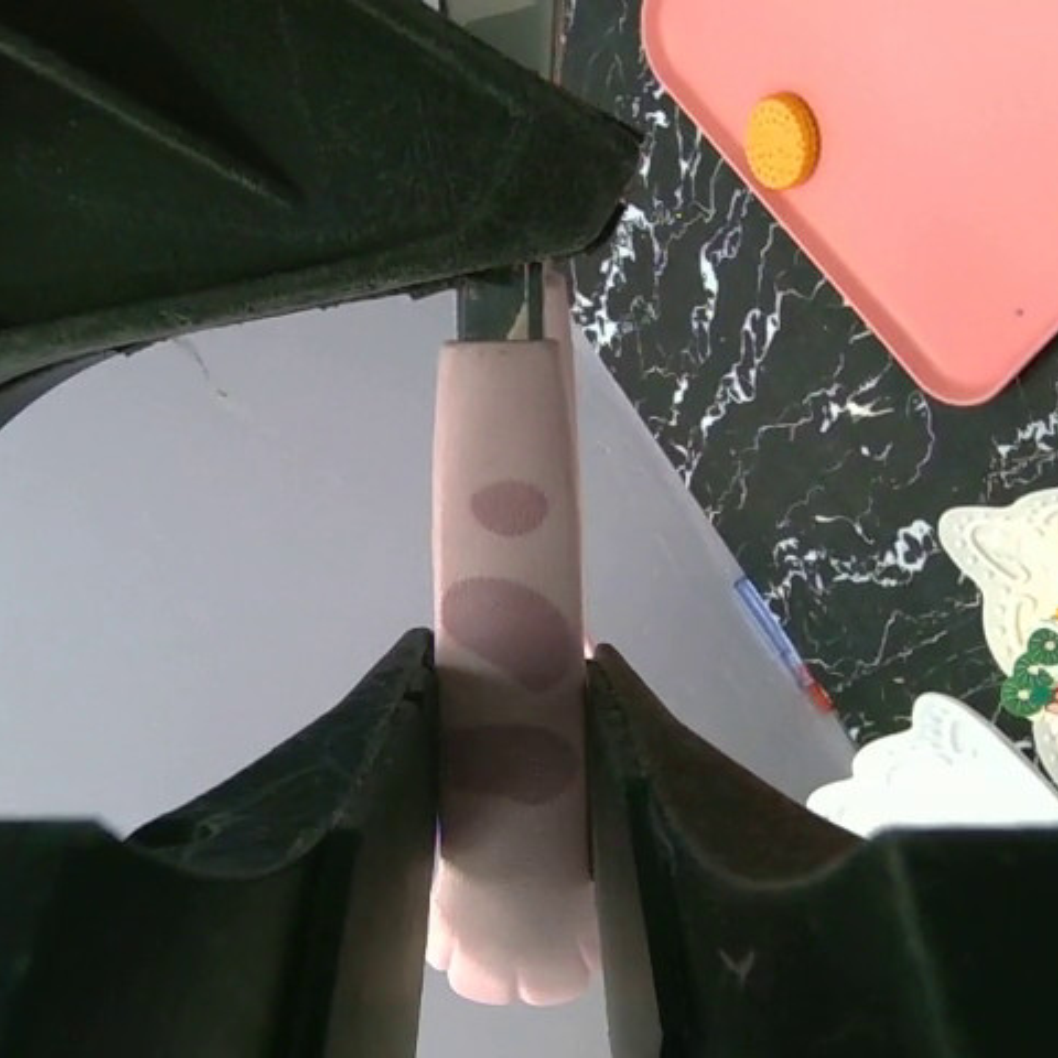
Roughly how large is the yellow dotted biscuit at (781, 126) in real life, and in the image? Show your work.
True span ≈ 4.7 cm
Endpoints: (781, 93), (781, 188)
Span in pixels = 188 - 93 = 95 px
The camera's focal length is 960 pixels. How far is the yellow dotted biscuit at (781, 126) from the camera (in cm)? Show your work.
Distance from the camera = focal length · true span / span in pixels = 960 · 4.7 / 95 = 47.5 cm
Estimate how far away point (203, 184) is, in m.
0.10
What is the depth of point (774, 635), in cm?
74.2
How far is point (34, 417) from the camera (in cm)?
74.2
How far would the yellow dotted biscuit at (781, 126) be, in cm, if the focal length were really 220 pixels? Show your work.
Distance from the camera = focal length · true span / span in pixels = 220 · 4.7 / 95 = 10.9 cm
